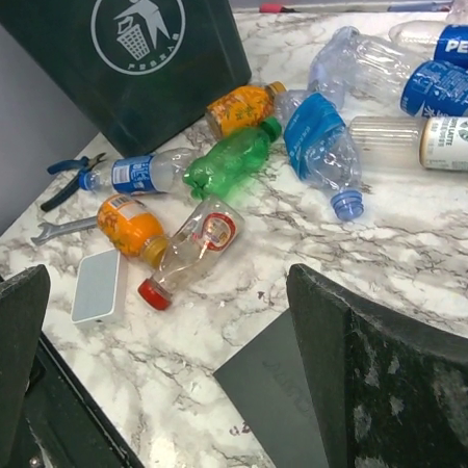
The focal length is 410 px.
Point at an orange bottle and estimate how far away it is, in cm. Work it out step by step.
Position in the image: (135, 233)
Edge pixels: (117, 248), (151, 213)
Size in pixels = √((151 − 117)² + (248 − 213)²) = 49 px
Physical size ≈ 6.5 cm
Distance from the camera = focal length × physical size / size in pixels = 410 × 6.5 / 49 = 54.4 cm
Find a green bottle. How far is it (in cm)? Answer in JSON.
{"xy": [239, 155], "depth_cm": 52.2}
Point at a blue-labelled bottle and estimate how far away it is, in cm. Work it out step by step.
Position in the image: (322, 153)
Edge pixels: (297, 174), (354, 145)
Size in pixels = √((354 − 297)² + (174 − 145)²) = 64 px
Physical size ≈ 7.7 cm
Distance from the camera = focal length × physical size / size in pixels = 410 × 7.7 / 64 = 49.3 cm
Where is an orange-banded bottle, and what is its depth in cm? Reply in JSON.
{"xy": [247, 104], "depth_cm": 57.6}
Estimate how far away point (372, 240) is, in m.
0.424
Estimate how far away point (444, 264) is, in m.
0.378
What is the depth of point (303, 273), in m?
0.131
